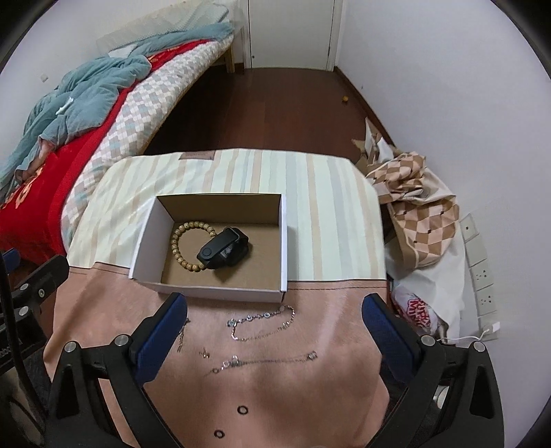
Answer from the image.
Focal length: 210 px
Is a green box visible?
No
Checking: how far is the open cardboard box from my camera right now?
22.7 centimeters
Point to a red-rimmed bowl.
This photo doesn't show any red-rimmed bowl.
